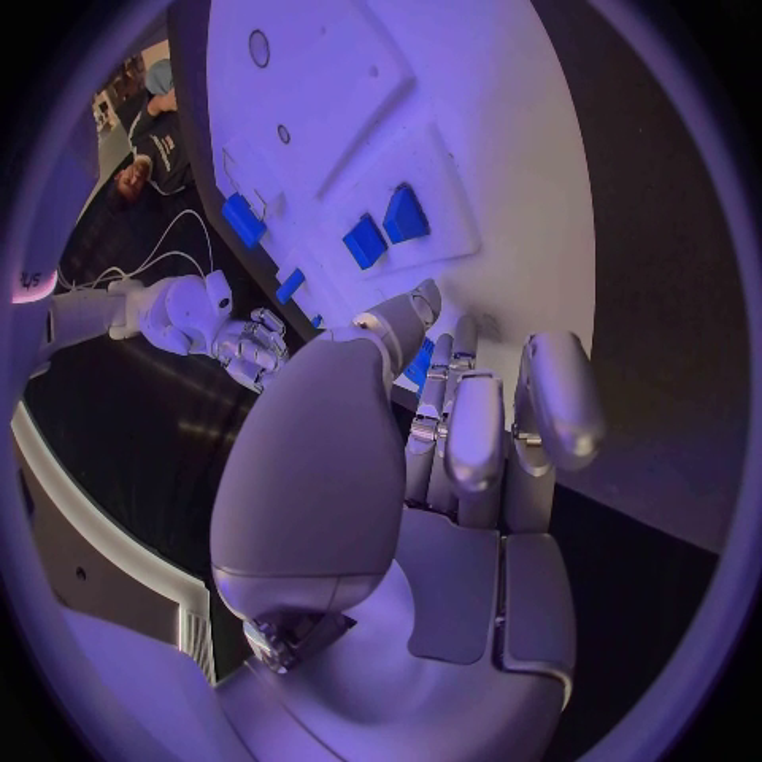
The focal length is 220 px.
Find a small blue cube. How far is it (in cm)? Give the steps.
Location: (365, 242)
Opposite edges: (355, 226), (376, 259)
Span in pixels = sqrt((376 - 355)^2 + (259 - 226)^2) = 39 px
Physical span ≈ 2.2 cm
Depth = focal length * physical span / span in pixels = 220 * 2.2 / 39 = 12.4 cm
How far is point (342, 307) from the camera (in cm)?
26.0
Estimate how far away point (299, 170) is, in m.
0.127
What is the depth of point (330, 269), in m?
0.214
